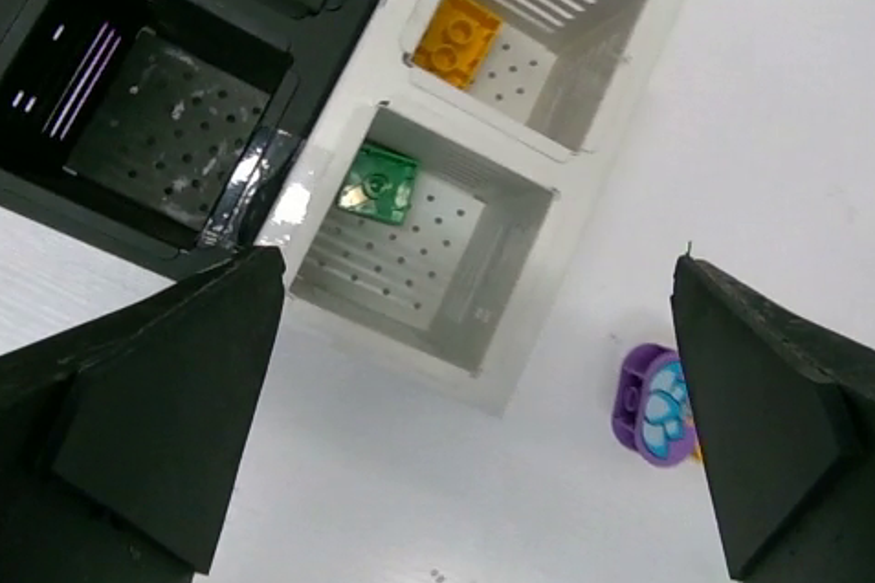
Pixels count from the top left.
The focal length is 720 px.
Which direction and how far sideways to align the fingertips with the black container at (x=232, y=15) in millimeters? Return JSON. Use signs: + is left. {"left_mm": 87}
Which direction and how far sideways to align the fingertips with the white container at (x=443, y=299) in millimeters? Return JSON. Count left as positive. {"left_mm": 25}
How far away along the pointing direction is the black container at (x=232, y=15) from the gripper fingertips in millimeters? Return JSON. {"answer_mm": 117}
